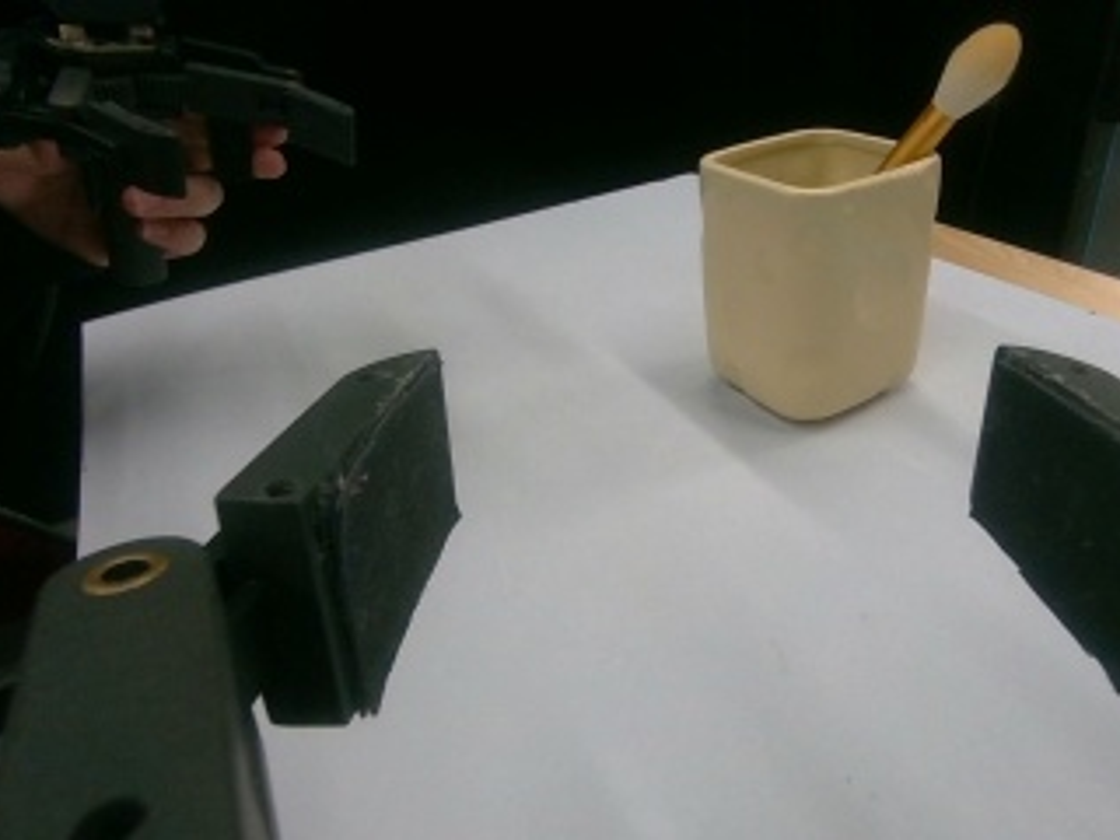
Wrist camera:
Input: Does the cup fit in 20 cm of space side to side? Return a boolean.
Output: True
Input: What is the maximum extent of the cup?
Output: 14.0 cm
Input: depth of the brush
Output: 29.8 cm
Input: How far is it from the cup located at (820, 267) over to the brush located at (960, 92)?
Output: 8.7 cm
